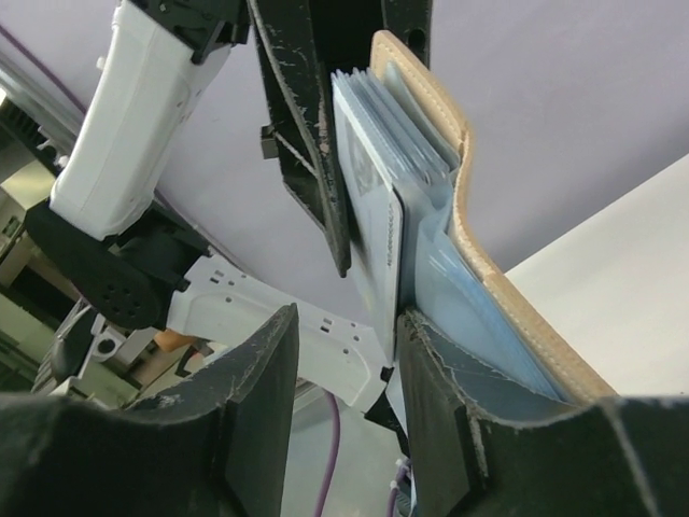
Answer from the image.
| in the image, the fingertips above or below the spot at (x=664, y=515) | Above. |
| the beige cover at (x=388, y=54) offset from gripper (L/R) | Right by 12mm. |
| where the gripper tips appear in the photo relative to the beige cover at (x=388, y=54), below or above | Below. |
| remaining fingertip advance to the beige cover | 57mm. |
